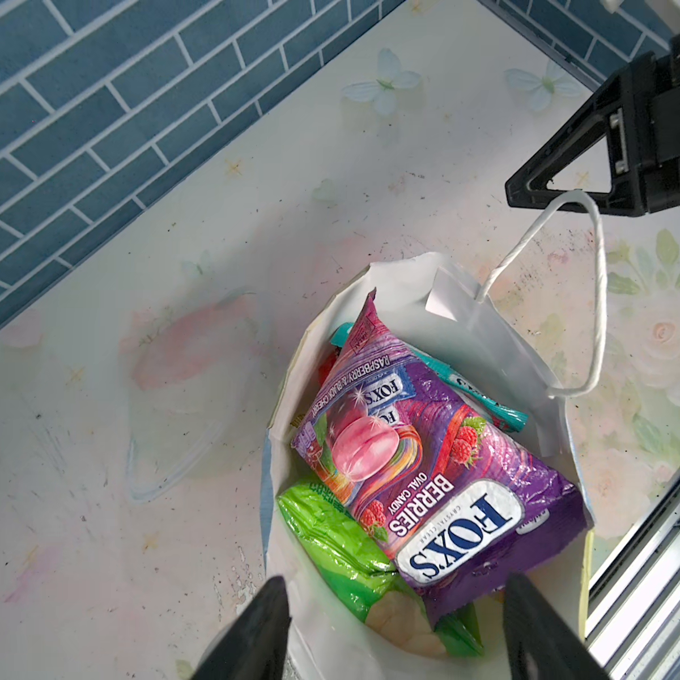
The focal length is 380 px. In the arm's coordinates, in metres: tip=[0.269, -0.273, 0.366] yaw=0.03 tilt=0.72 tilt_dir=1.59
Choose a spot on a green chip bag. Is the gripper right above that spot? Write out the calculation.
Green chip bag: at (335, 536)
Spot straight below the gripper: (389, 524)
Error right in the image ≈ -0.035 m
Error up in the image ≈ -0.009 m
Image right, in the arm's axes = (cos(yaw), sin(yaw)) = (cos(0.03), sin(0.03)) = (1.000, 0.030)
Image up, in the arm's axes = (-sin(yaw), cos(yaw)) = (-0.030, 1.000)
Move = error right × image right + error up × image up = -0.035 × (1.000, 0.030) + (-0.009) × (-0.030, 1.000) = (-0.035, -0.010) m
Target = tip + move = (0.269, -0.273) + (-0.035, -0.010) = (0.234, -0.283) m
Distance to move = √((-0.035)² + (-0.010)²) = 0.036 m
Lined up (within 0.02 m)? 0.036 ≥ 0.02, so no
